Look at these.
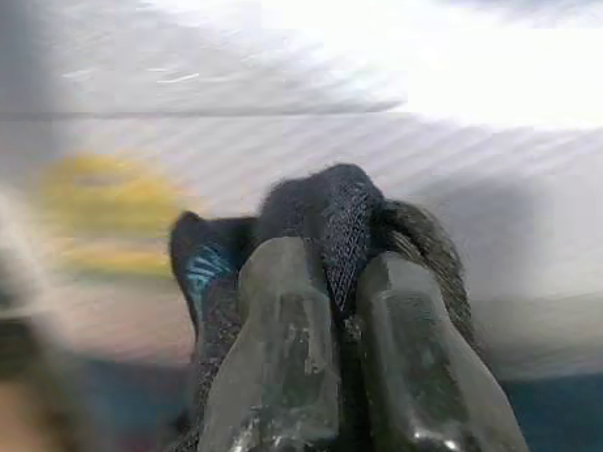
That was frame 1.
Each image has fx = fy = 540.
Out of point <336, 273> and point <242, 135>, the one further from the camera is point <242, 135>.
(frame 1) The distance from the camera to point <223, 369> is 7.1 cm.
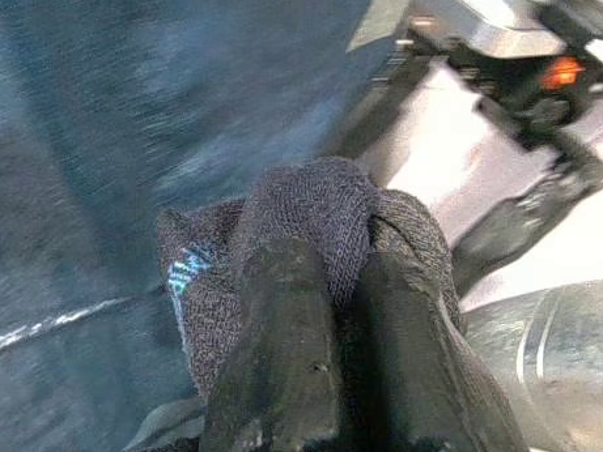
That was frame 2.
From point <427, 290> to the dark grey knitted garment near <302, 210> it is 3.0 cm.
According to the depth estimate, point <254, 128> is 29.7 cm from the camera.
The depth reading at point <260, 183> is 11.4 cm.
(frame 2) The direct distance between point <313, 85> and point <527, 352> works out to 19.4 cm.
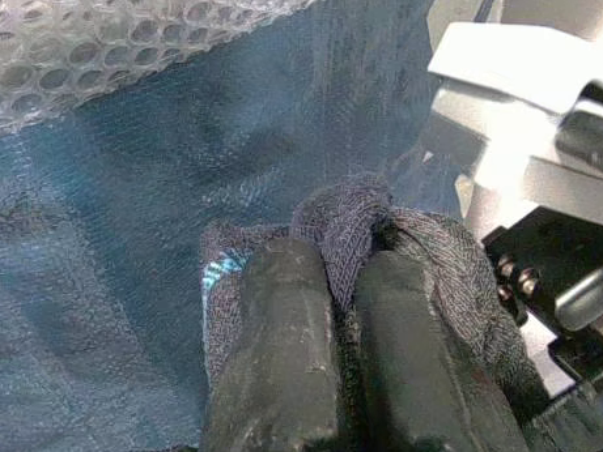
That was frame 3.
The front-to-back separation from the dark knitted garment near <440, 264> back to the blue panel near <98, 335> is 11.3 cm.
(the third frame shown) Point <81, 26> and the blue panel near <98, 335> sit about 12.4 cm from each other.
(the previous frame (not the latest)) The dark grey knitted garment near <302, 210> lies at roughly 9.9 cm from the camera.
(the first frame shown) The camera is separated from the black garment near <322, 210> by 10.3 cm.
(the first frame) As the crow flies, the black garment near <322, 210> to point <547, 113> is 15.5 cm.
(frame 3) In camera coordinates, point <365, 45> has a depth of 22.4 cm.
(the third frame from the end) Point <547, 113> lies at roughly 21.8 cm from the camera.
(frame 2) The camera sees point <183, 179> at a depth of 27.5 cm.
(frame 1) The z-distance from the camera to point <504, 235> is 25.0 cm.
